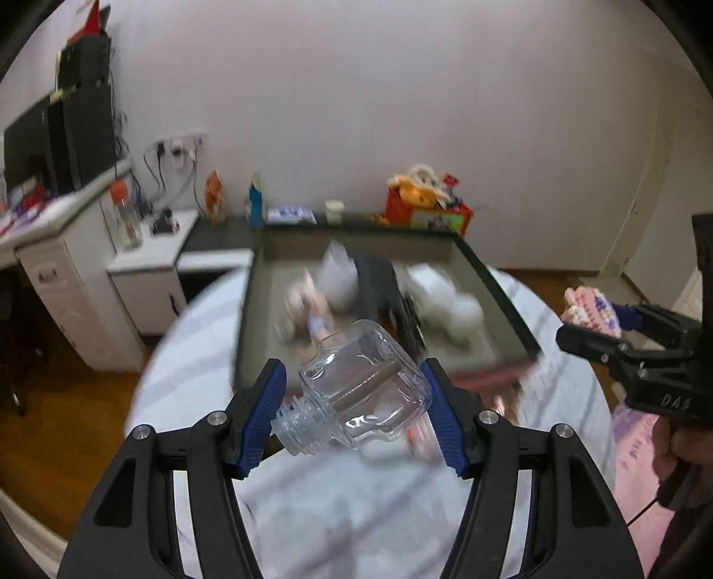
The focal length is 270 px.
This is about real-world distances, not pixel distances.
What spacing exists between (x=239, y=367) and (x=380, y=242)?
0.263 metres

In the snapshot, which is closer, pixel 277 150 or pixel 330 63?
pixel 330 63

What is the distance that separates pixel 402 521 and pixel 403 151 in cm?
123.8

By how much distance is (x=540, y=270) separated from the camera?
183.8 centimetres

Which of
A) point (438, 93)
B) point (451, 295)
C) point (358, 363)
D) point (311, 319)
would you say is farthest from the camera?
point (438, 93)

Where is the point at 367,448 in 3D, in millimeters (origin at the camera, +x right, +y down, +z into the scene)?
(15, 128, 200)

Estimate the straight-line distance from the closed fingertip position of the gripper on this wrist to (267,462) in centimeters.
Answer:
12.6

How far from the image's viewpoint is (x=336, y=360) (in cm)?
11.9

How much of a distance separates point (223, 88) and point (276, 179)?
0.464 m

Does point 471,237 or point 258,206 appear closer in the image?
point 258,206

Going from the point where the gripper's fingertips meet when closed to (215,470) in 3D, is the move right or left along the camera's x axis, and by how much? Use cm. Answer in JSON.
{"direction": "left", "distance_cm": 3.3}

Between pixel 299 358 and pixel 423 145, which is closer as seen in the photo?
pixel 299 358

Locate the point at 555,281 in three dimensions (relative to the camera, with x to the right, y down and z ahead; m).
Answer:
(1.762, -0.095, 1.871)

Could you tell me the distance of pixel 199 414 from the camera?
19.5cm

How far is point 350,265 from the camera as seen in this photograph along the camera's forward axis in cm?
29.7

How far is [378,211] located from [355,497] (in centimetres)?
122.7

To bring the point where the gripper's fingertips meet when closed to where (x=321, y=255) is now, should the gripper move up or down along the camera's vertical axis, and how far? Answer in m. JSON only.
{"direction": "up", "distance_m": 0.086}

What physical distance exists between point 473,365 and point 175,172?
1.207m

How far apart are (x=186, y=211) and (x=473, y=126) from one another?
1.368 m

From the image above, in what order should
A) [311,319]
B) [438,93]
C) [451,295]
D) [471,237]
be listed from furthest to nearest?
1. [471,237]
2. [438,93]
3. [451,295]
4. [311,319]

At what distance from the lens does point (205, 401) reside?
206mm

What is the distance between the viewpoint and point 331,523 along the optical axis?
0.148 meters

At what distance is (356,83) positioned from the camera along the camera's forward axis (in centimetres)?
84.4

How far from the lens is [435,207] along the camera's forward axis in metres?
1.015

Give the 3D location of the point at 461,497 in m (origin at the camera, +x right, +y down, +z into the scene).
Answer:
(0.093, 0.170, 0.166)

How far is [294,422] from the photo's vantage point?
0.326 ft

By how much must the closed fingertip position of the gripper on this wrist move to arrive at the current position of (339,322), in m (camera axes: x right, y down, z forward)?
(-0.011, -0.002, 0.166)
